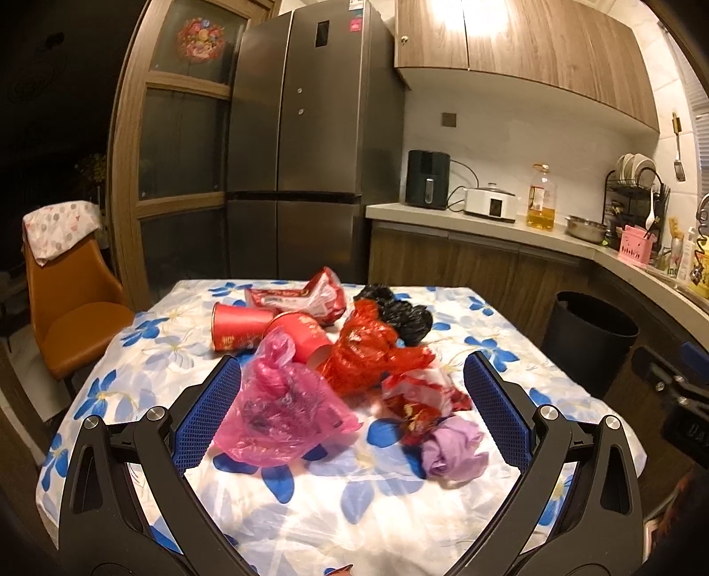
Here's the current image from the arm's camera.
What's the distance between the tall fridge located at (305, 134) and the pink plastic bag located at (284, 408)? 40.3 inches.
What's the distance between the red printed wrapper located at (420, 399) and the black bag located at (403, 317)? 6.1 inches.
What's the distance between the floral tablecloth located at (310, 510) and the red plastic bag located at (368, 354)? 6.3 inches.
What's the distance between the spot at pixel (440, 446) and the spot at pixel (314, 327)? 8.2 inches.
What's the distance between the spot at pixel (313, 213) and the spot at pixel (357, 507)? 39.5 inches.
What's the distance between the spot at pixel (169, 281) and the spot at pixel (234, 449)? 47.5 inches.
